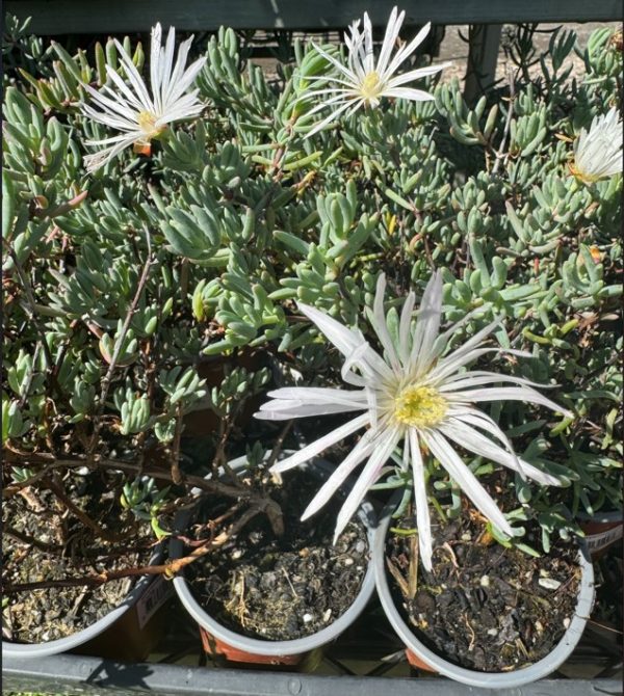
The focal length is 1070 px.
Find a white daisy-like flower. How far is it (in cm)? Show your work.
Position in the image: (409, 408)
Edge pixels: (271, 393), (559, 480)
Apparent size = √((559 - 271)² + (480 - 393)²) = 301 px
Actual size ≈ 11.8 cm
Distance = focal length × actual size / apparent size = 1070 × 11.8 / 301 = 41.9 cm
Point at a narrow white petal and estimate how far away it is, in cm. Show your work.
Position in the image: (420, 501)
Edge pixels: (413, 428), (430, 570)
Apparent size = √((430 - 413)² + (570 - 428)²) = 143 px
Actual size ≈ 5.6 cm
Distance = focal length × actual size / apparent size = 1070 × 5.6 / 143 = 41.9 cm
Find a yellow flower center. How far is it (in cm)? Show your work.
Position in the image: (420, 406)
Edge pixels: (394, 406), (447, 407)
Apparent size = √((447 - 394)² + (407 - 406)²) = 53 px
Actual size ≈ 2.1 cm
Distance = focal length × actual size / apparent size = 1070 × 2.1 / 53 = 42.4 cm
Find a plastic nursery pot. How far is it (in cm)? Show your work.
Position in the image: (469, 674)
Edge pixels: (382, 606), (575, 645)
Apparent size = √((575 - 382)² + (645 - 606)²) = 197 px
Actual size ≈ 9.9 cm
Distance = focal length × actual size / apparent size = 1070 × 9.9 / 197 = 53.8 cm
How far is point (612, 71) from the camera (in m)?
0.588
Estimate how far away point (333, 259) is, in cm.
45.6
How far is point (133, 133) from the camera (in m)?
0.481
